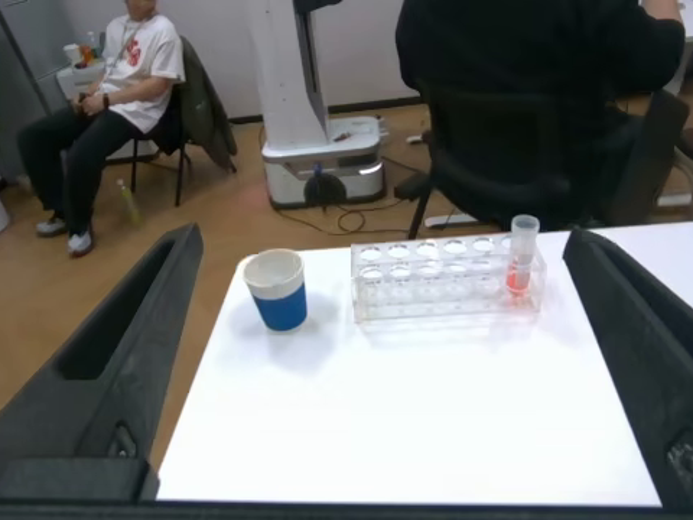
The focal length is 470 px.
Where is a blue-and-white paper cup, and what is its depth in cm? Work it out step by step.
Position in the image: (275, 279)
Opposite edges: (271, 250), (279, 331)
Size in the image = sqrt((279 - 271)**2 + (331 - 250)**2) = 81 px
Physical size ~ 10.5 cm
Distance = focal length * physical size / size in the image = 470 * 10.5 / 81 = 60.9 cm
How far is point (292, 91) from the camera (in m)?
2.06
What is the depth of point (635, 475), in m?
0.41
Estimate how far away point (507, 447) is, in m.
0.45
